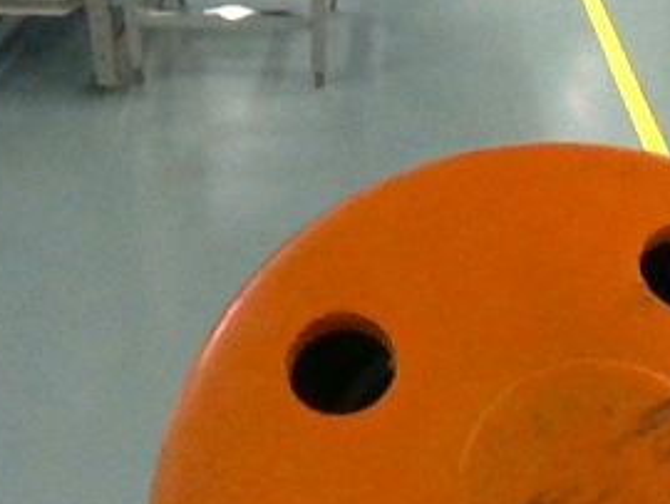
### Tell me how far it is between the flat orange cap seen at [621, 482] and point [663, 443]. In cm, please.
0.5 centimetres

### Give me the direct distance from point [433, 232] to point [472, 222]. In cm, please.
0.3 centimetres

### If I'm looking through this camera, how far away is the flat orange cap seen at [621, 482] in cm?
7.3 centimetres

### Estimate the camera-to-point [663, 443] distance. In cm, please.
7.4 centimetres

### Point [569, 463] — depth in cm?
7.4 centimetres

